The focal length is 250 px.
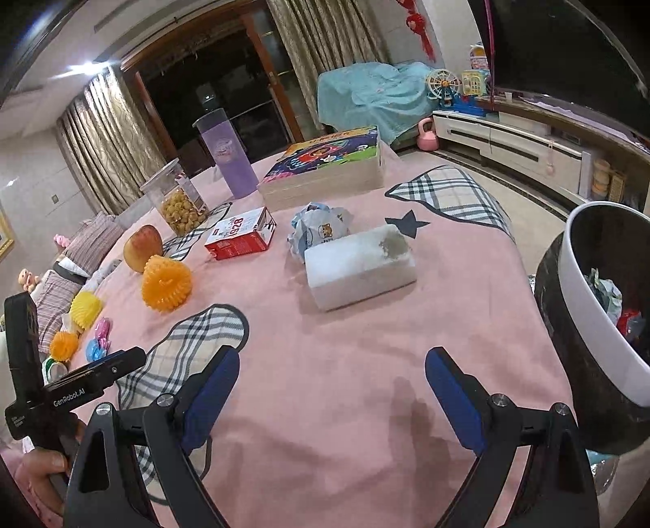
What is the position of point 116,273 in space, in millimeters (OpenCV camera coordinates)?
(-562, -13, 479)

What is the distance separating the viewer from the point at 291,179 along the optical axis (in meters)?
0.32

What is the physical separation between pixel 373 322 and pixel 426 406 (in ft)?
0.23

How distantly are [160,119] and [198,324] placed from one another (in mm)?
2803

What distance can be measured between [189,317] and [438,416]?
0.25 metres

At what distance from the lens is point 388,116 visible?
4.651 ft

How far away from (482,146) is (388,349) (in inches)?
60.62

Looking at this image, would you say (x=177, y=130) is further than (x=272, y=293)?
Yes

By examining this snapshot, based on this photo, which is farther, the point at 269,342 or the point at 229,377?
the point at 269,342

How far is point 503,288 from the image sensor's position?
0.479 feet

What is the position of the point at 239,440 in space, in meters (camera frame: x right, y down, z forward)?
(-0.060, 0.106, 0.131)

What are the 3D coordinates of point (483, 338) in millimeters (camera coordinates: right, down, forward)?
(93, 36, 129)

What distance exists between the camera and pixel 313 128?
230.3 cm

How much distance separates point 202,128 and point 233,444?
502 mm

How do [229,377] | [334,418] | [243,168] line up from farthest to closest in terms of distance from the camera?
[243,168], [334,418], [229,377]

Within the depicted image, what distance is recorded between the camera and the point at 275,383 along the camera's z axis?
157mm

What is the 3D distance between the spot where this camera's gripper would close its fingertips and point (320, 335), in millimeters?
47

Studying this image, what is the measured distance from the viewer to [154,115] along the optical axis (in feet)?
5.48

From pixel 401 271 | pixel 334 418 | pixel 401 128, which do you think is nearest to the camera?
pixel 334 418

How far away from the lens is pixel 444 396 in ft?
0.28

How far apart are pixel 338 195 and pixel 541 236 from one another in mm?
950

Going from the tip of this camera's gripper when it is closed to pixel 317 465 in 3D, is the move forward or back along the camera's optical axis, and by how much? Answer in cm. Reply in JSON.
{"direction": "back", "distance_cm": 2.0}

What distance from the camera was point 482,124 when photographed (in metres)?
1.02

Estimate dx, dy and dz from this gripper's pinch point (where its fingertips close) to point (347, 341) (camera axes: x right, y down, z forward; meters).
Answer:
(0.010, 0.006, 0.035)

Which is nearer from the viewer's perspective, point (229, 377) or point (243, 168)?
point (229, 377)

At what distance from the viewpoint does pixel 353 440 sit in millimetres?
115

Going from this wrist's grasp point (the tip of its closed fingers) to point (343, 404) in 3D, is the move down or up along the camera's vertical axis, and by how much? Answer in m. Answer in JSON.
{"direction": "down", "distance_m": 0.037}
